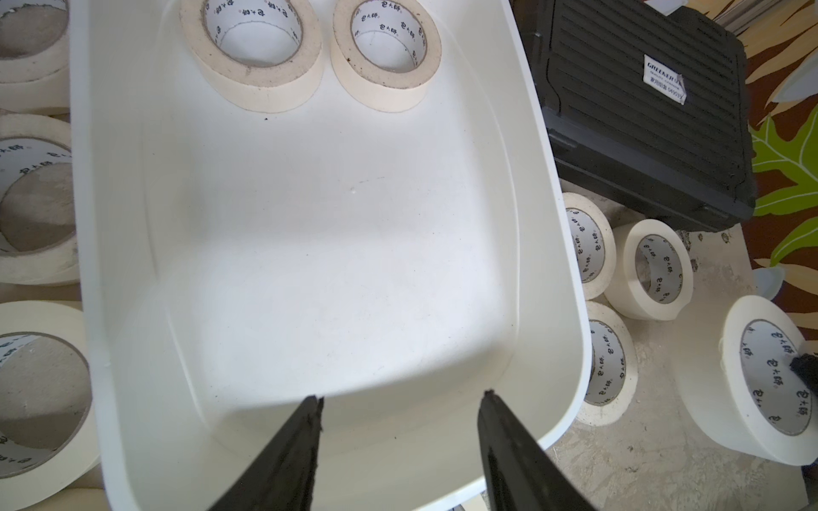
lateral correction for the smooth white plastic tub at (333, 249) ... left
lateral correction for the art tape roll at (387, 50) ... left
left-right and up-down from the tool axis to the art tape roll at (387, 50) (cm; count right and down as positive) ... [-2.0, -13.2]
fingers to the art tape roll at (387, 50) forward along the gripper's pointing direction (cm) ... 33.1
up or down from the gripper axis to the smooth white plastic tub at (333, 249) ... down
